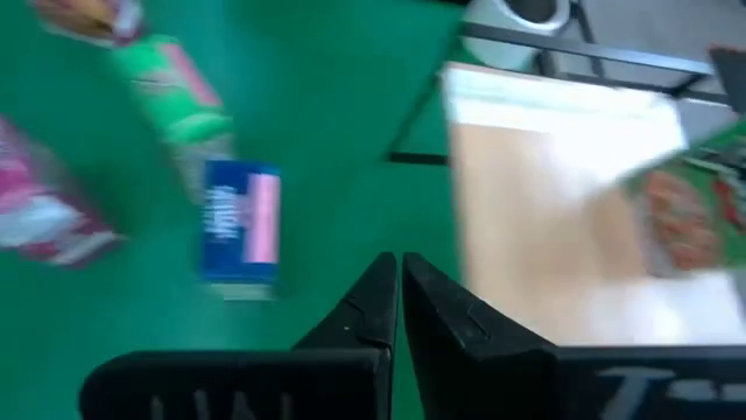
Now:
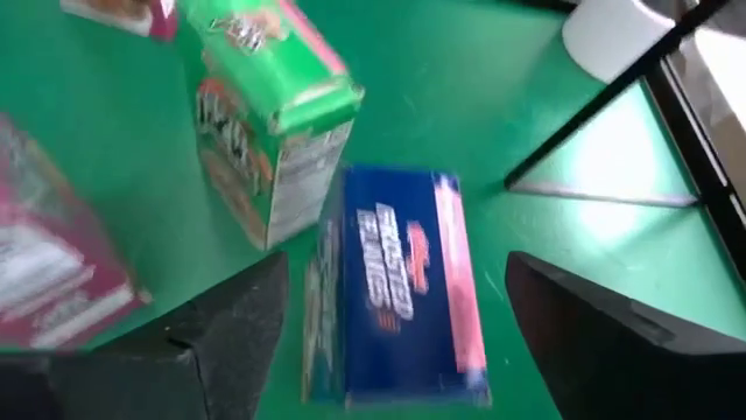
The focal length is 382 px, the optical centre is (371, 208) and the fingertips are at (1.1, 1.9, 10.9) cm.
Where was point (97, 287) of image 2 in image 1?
[90, 232]
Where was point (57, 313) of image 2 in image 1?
[68, 245]
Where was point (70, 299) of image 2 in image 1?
[73, 238]
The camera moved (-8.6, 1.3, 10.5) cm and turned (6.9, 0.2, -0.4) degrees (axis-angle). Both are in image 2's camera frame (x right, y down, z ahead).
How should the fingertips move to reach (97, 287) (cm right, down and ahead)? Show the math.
In image 1: (90, 232)
Lens distortion: small, but the shift is too small to rely on once the turn is undone
Depth by eye: about 14.9 cm
Right of the camera: about -10.9 cm
Down from the camera: about 3.1 cm
From the fingertips = (right, down, depth) - fingertips = (-10.9, 3.1, 14.9) - (1.1, 1.9, 10.9) = (-12.0, 1.2, 4.0) cm
Would closing now pinch that exact spot? no
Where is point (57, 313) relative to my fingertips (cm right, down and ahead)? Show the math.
In image 1: (68, 245)
Lens distortion: small, but the shift is too small to rely on once the turn is undone
Depth by eye: about 14.5 cm
Right of the camera: about -12.1 cm
Down from the camera: about 4.0 cm
From the fingertips = (right, down, depth) - fingertips = (-12.1, 4.0, 14.5) - (1.1, 1.9, 10.9) = (-13.2, 2.1, 3.6) cm
Would closing now pinch that exact spot? no
